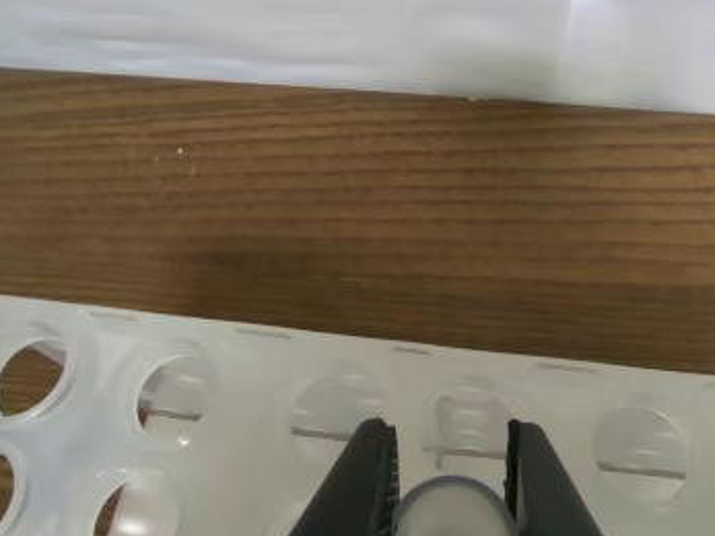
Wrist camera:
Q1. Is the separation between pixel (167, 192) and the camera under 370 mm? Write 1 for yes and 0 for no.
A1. 1

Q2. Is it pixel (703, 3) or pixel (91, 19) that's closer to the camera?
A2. pixel (703, 3)

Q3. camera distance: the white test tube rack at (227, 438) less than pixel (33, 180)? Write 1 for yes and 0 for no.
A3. 1

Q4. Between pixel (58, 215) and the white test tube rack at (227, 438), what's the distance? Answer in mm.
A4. 186 mm

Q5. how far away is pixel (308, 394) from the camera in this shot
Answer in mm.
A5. 130 mm

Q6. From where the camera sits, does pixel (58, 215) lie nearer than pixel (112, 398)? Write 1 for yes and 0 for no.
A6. 0

